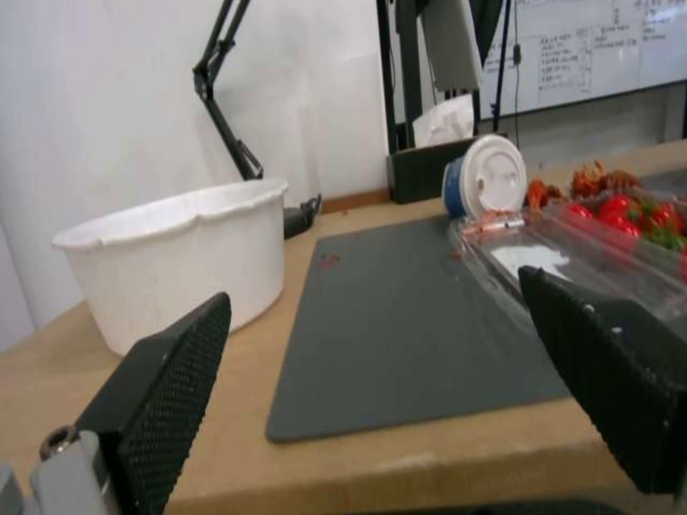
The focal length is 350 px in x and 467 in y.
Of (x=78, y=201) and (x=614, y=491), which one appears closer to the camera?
(x=614, y=491)

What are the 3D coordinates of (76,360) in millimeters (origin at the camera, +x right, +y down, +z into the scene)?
(-276, 75, 355)

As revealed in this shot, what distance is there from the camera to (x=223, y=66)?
766 millimetres

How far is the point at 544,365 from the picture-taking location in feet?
0.713

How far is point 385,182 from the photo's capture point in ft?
2.521

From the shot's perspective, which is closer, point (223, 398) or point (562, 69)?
point (223, 398)

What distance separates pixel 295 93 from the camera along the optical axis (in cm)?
77.5

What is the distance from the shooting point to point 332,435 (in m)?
0.201

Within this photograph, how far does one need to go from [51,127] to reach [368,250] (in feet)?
2.695

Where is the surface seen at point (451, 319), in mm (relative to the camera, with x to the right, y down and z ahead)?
(87, 34, 284)

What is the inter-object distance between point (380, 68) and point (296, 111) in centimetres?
19.7

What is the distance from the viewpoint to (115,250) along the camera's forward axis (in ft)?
0.918

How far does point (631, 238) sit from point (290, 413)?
0.290 meters

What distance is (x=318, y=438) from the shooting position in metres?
0.202

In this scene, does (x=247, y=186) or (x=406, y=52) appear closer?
(x=247, y=186)

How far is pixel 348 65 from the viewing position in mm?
714

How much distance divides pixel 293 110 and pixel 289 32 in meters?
0.121

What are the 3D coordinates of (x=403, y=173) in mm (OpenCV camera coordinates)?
(119, -133, 689)

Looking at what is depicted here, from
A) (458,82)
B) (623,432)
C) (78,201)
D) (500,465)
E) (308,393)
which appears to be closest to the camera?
(623,432)

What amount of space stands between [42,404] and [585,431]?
1.309 feet

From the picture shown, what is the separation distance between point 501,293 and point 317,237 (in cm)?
37.0

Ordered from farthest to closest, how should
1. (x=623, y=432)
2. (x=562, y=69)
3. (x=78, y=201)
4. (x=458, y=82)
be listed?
(x=562, y=69)
(x=458, y=82)
(x=78, y=201)
(x=623, y=432)

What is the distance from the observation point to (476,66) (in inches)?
50.26
